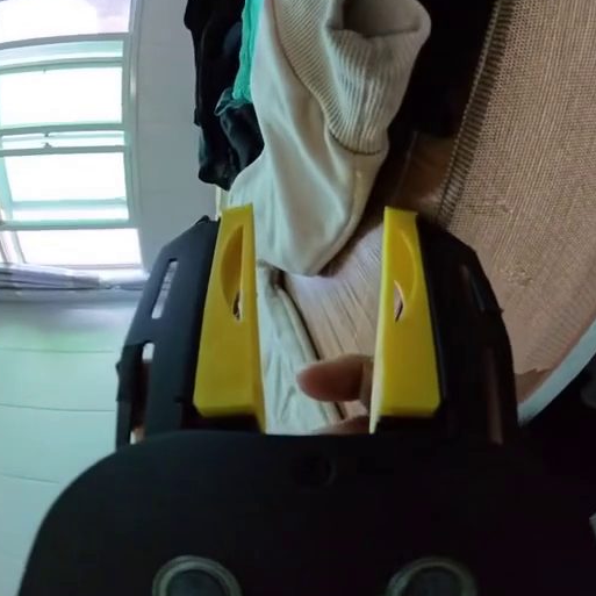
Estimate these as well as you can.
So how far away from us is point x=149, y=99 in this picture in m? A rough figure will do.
Around 2.2 metres.
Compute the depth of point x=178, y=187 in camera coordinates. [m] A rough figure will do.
Around 2.7 metres.
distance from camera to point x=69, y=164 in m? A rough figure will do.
Around 2.4 metres.
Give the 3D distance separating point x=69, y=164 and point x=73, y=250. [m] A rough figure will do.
Around 0.9 metres.
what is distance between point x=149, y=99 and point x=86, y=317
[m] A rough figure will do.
Around 2.2 metres.
